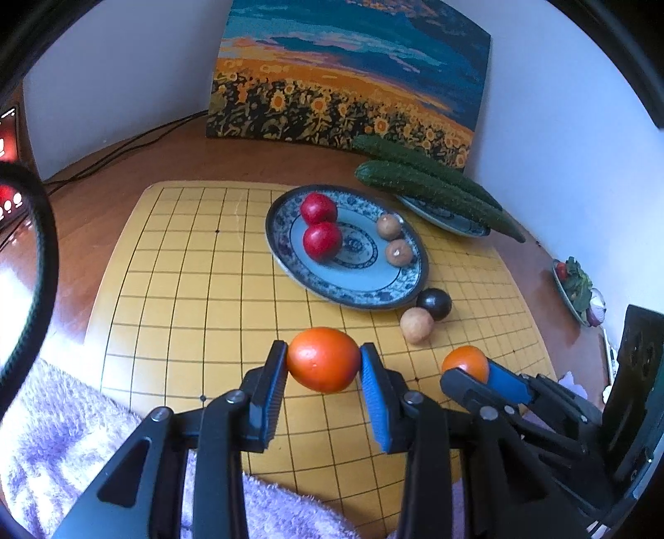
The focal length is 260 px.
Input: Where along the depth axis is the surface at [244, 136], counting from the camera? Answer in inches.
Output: Approximately 12.8 inches.
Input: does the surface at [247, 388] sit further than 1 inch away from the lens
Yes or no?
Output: yes
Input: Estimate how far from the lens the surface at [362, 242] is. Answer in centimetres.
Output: 23.0 centimetres.
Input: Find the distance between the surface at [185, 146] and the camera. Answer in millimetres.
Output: I'd say 286 millimetres.
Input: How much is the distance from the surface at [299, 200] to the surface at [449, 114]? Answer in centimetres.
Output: 38.1 centimetres or so.
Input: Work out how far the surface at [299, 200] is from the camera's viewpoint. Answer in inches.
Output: Estimated at 9.3 inches.
